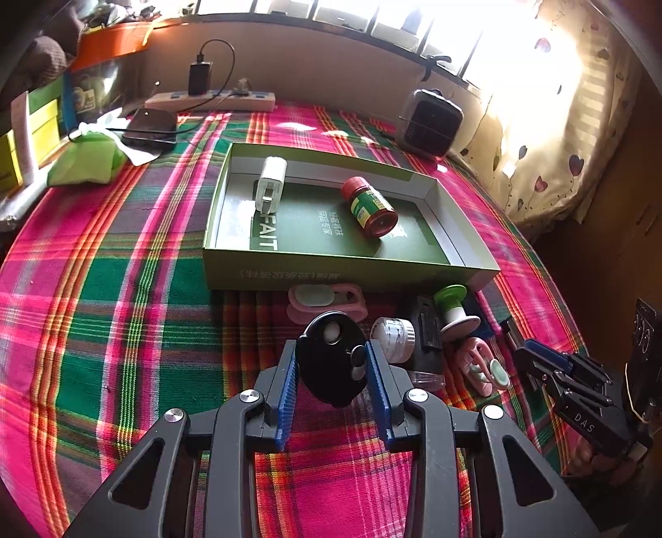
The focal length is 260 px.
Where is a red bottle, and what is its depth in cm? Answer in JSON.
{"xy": [368, 204], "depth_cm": 21.2}
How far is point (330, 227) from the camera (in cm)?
21.5
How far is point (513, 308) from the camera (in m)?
0.232
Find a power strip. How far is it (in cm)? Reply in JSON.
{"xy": [210, 99], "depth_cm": 32.9}
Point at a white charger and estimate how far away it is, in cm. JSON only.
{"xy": [271, 181], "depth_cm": 18.1}
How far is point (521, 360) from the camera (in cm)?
17.0
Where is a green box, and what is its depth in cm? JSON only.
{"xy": [343, 275], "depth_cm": 15.8}
